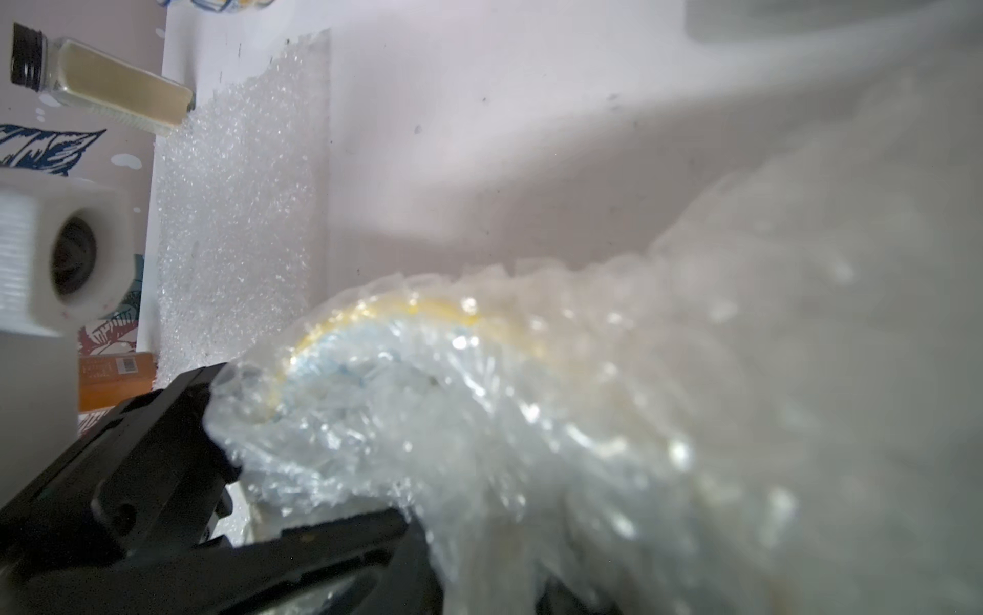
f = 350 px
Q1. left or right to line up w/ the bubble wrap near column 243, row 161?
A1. left

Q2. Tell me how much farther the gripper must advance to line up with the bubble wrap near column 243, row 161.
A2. ~21.6 centimetres

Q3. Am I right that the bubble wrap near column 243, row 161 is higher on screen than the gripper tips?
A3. yes

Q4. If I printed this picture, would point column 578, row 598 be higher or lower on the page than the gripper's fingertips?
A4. lower

